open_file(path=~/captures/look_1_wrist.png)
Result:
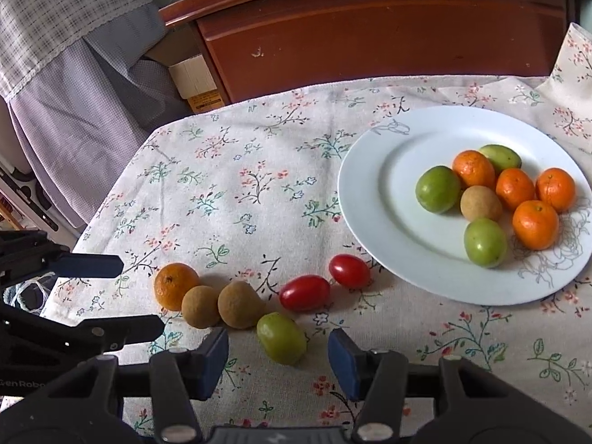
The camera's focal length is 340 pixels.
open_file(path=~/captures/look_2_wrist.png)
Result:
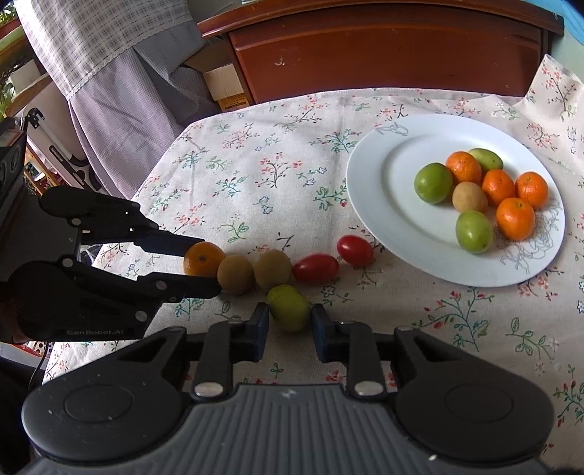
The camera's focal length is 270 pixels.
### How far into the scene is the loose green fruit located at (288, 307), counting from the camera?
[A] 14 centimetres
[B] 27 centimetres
[A]

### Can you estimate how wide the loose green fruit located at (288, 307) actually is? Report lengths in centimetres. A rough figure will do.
2 centimetres

